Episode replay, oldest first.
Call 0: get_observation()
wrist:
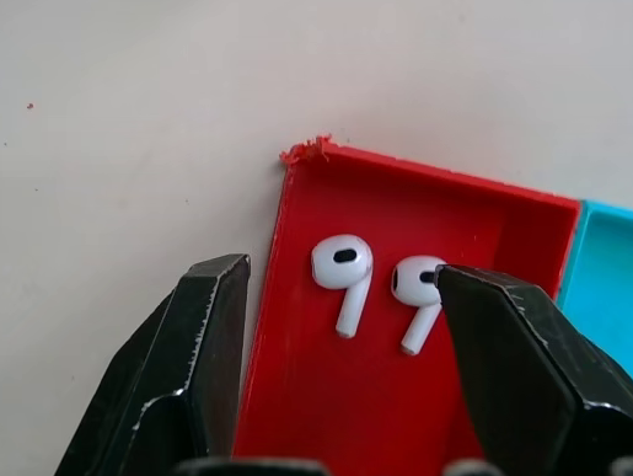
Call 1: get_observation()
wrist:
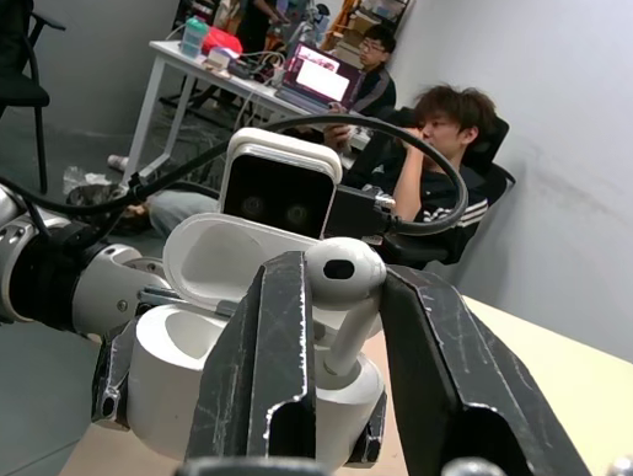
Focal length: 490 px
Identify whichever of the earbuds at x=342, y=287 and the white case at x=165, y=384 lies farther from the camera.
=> The white case.
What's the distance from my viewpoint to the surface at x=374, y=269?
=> 0.097 metres.
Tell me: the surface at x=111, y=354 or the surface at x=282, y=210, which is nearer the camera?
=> The surface at x=111, y=354.
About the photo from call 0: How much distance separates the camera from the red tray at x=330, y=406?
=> 0.146 metres.
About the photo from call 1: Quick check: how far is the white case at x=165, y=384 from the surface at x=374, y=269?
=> 0.068 metres.
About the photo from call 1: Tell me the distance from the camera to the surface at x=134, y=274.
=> 0.262 metres.
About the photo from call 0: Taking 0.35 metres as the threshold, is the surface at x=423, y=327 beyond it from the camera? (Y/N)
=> N.
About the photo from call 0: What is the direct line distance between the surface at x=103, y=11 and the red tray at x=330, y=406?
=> 0.129 metres.
